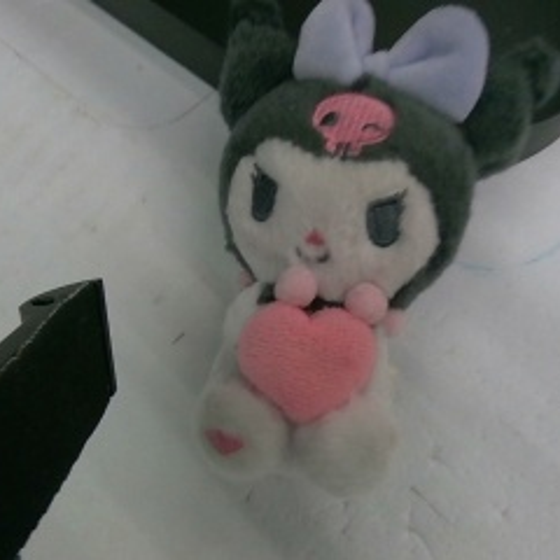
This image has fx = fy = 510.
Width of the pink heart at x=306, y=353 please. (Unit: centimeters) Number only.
2.6
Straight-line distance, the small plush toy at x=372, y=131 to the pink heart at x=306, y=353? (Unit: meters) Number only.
0.051
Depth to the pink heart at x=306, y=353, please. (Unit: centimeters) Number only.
10.7
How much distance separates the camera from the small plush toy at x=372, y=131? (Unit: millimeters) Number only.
113
